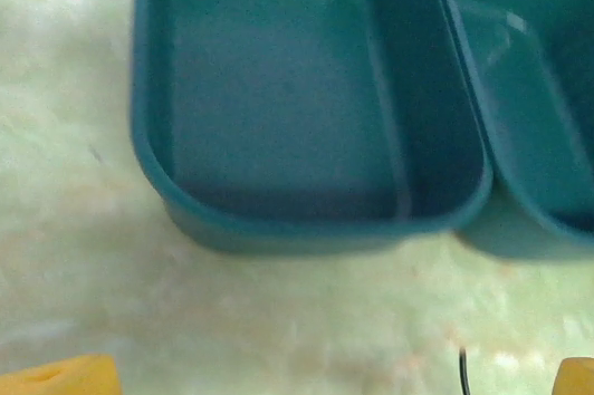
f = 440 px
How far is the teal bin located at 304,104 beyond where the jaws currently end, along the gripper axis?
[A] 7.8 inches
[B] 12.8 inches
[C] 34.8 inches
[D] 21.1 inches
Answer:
A
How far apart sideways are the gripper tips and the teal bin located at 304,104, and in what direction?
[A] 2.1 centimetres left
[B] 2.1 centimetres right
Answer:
A
